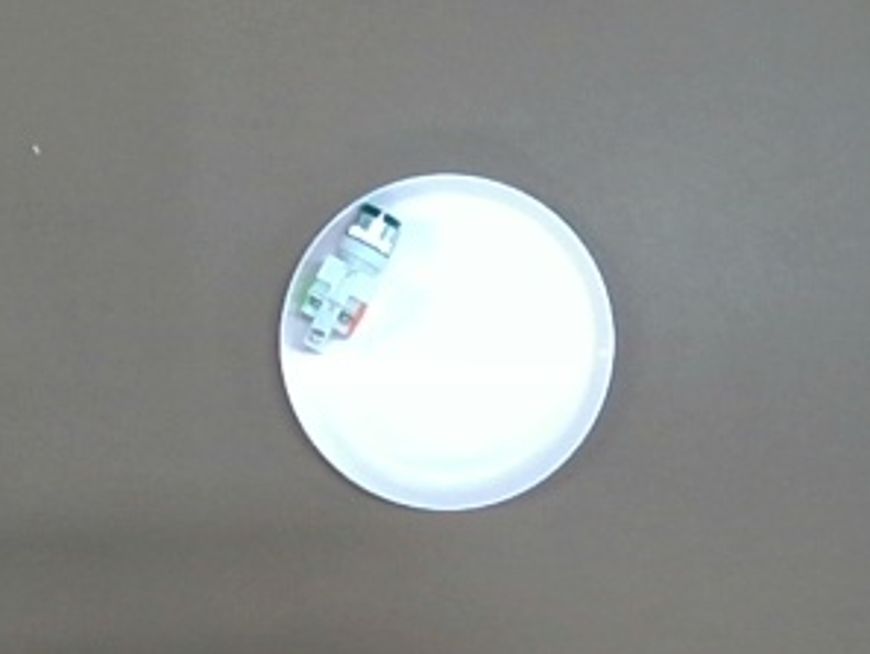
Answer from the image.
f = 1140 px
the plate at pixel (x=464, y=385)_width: 186 mm
